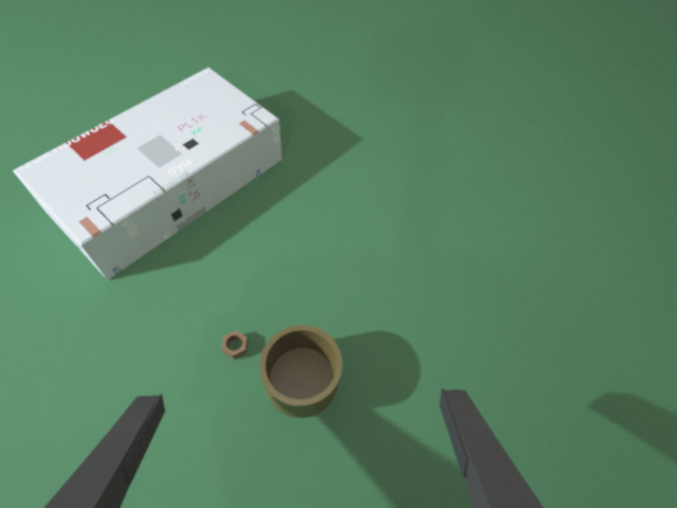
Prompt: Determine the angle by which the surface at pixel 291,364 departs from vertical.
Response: 90°

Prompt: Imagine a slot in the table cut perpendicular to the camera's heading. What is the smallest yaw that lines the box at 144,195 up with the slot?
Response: 47°

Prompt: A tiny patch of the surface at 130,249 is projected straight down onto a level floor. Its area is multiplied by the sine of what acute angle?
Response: 0°

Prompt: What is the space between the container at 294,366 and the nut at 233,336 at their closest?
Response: 11 millimetres

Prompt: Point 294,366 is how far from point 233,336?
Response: 29 millimetres

